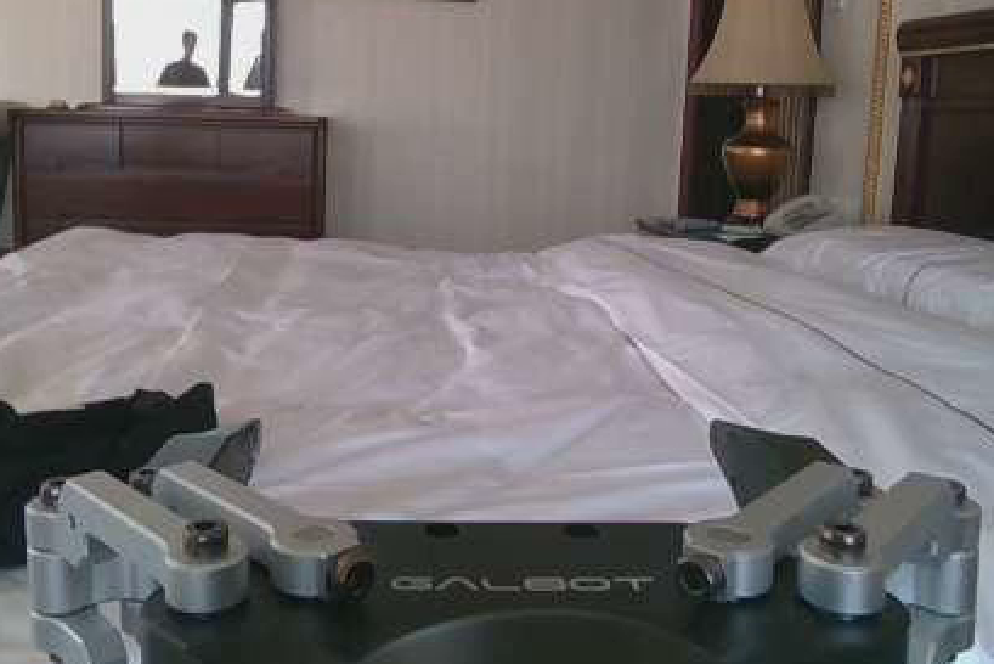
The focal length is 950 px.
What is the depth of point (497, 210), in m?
3.915
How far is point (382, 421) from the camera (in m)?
0.927
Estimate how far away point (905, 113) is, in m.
2.284
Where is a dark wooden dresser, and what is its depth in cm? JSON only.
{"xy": [149, 171], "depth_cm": 332.4}
